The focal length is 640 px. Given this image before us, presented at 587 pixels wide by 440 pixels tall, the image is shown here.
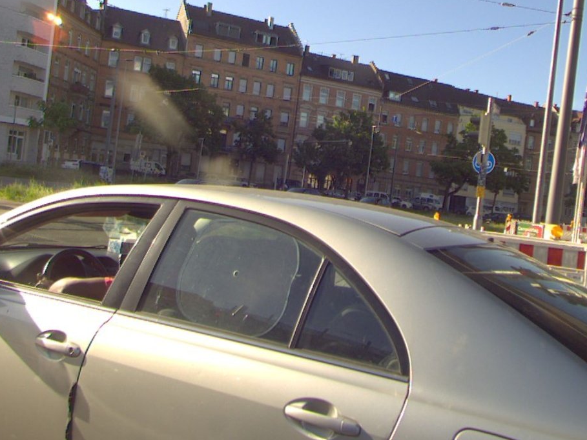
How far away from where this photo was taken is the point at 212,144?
224ft

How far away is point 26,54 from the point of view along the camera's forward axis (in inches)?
2366

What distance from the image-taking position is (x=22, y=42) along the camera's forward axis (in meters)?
63.9

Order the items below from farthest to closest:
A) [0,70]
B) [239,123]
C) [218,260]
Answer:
1. [239,123]
2. [0,70]
3. [218,260]

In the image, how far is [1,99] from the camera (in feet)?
195

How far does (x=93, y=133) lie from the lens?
7738 cm

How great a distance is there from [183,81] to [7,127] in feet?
57.3

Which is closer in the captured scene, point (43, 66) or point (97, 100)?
point (43, 66)

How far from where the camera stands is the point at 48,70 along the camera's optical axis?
63.4 meters

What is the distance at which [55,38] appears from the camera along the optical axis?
212ft

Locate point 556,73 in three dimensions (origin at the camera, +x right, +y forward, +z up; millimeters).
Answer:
(5772, 13873, 3116)

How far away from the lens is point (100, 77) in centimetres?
7703

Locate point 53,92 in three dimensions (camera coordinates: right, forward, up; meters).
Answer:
(-25.10, 66.04, 12.87)

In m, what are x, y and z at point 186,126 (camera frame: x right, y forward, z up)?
(-10.65, 62.78, 9.03)

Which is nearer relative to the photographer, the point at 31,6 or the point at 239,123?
the point at 31,6

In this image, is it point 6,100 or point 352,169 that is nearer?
point 6,100

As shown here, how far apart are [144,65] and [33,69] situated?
18.3 m

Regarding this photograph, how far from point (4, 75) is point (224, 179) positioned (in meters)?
24.9

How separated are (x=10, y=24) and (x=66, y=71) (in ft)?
31.7

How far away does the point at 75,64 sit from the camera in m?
70.1

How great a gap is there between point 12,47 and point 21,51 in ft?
2.81

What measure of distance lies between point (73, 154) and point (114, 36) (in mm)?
15485

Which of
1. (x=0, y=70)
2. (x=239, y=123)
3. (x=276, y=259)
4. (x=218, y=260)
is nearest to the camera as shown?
(x=276, y=259)
